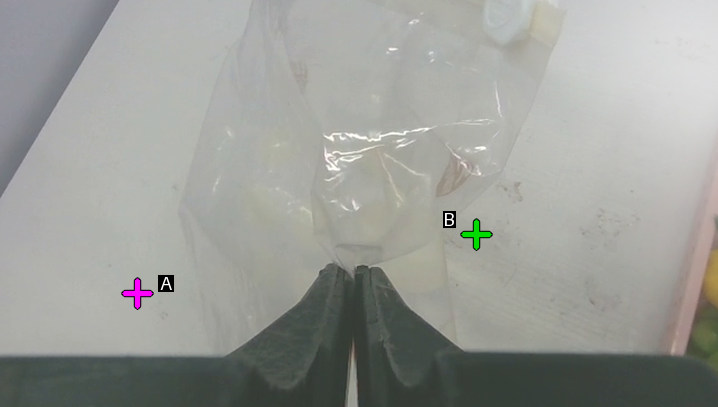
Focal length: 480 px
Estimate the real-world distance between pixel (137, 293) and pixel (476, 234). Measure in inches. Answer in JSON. {"estimate_in": 12.1}
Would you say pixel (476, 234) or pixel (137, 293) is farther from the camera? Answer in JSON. {"estimate": "pixel (137, 293)"}
